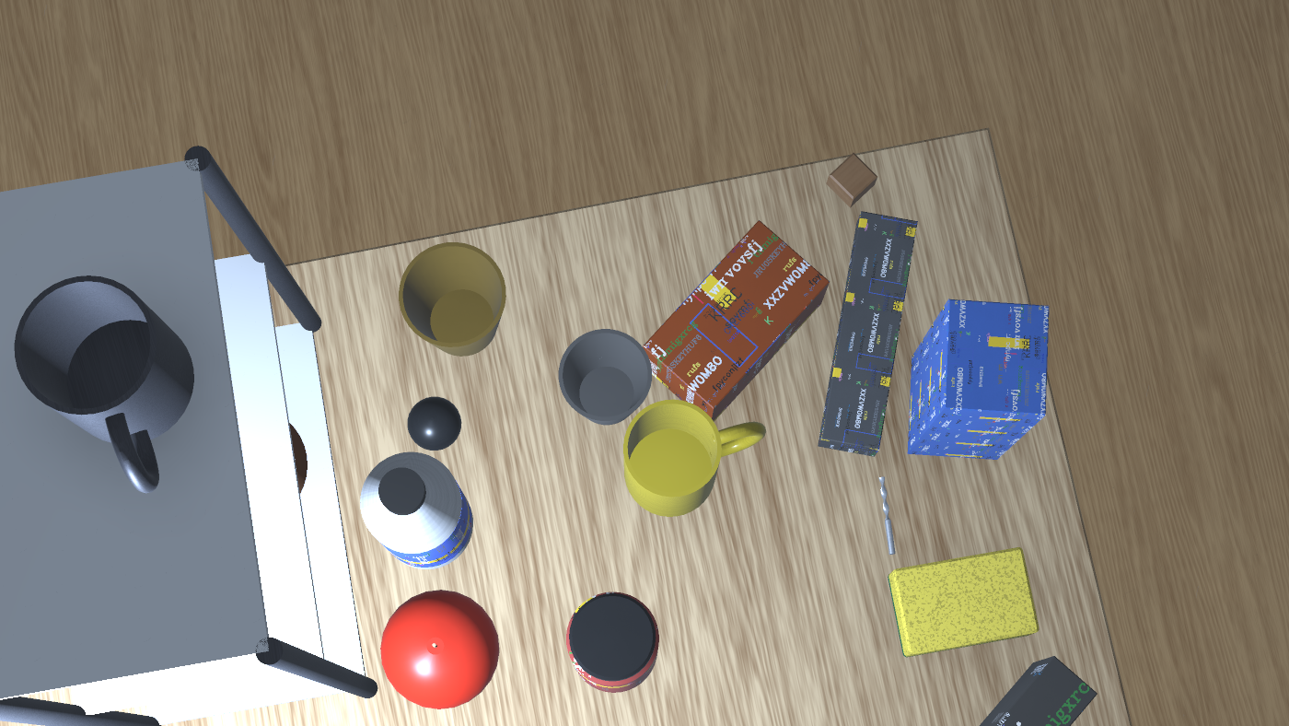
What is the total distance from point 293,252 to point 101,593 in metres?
1.258

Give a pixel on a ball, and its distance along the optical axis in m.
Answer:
(434, 423), 1.615 m

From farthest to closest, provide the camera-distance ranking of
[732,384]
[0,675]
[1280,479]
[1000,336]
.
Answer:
1. [1280,479]
2. [732,384]
3. [1000,336]
4. [0,675]

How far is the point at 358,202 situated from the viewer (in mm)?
2431

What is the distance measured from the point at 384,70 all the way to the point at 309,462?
909mm

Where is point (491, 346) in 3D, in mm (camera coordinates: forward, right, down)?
(1666, -114, -12)

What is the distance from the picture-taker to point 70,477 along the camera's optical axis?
3.939 ft

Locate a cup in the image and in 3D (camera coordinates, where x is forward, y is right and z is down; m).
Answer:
(605,376), at (1.658, -0.029, 0.010)

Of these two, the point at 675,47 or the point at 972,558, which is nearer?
the point at 972,558

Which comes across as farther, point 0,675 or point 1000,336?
point 1000,336

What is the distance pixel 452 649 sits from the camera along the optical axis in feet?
5.079

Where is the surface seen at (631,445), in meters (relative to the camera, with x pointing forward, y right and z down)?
(1.603, -0.010, 0.059)

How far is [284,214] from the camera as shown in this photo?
242.8cm

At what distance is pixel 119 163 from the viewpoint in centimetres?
243.8

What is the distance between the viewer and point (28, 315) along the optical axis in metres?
1.118

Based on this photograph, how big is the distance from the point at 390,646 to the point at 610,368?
0.265m

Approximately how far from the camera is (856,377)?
1.625 metres

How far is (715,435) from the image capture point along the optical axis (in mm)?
1539

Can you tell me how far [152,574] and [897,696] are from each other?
2.068 ft
